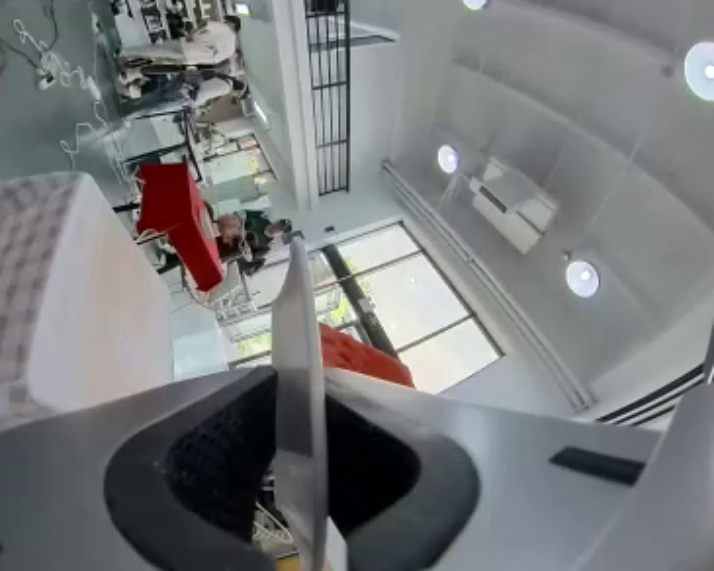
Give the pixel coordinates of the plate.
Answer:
(298, 380)

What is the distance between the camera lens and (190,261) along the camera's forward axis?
180.6 centimetres

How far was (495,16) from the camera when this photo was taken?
3.780 meters

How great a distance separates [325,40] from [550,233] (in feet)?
16.494

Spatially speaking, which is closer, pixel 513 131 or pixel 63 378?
pixel 63 378

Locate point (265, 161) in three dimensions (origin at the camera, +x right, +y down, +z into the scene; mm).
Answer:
(-2366, -3278, 7078)

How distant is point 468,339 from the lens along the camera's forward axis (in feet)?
17.493

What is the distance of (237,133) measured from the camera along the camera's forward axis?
7412 mm

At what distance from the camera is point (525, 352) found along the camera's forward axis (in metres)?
4.907

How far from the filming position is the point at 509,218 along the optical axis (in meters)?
4.761

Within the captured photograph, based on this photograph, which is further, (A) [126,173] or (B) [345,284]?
(B) [345,284]

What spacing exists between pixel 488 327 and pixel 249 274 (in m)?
4.292

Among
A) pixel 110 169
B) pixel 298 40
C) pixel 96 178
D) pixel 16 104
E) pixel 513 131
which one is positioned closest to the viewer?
pixel 16 104

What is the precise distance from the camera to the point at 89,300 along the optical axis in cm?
48.7

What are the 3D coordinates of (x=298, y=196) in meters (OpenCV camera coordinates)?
(-1.204, -1.873, 5.976)

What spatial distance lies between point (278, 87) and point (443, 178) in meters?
4.196

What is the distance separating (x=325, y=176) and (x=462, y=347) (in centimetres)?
428.3

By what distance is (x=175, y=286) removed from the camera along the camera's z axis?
3113mm
